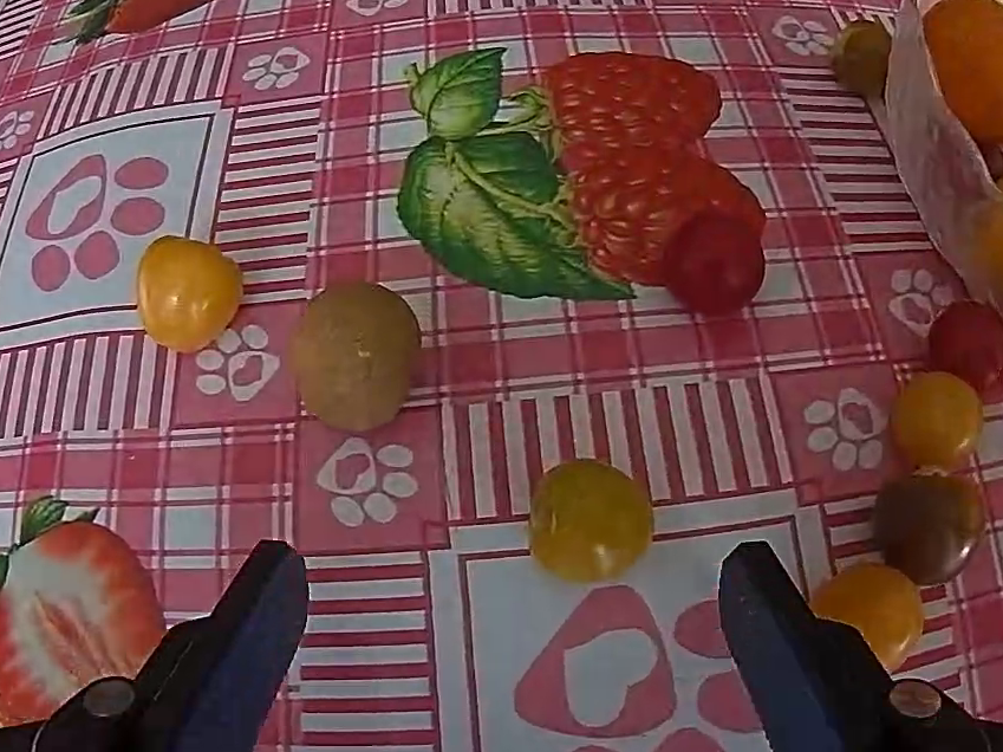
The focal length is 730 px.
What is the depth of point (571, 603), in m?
0.126
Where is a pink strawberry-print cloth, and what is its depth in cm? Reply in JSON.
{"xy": [553, 749], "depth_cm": 11.5}
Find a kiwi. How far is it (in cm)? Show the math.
Pixel: (355, 355)
Edge pixels: (330, 427), (376, 284)
Span in the image = √((376 - 330)² + (427 - 284)²) = 150 px
True span ≈ 2.8 cm
Depth = focal length · true span / span in the image = 730 · 2.8 / 150 = 13.6 cm
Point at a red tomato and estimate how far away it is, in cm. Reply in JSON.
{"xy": [718, 260], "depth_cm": 13.9}
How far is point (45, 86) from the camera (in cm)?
19.6
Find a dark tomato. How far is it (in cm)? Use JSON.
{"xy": [927, 526], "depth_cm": 11.2}
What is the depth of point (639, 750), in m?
0.114
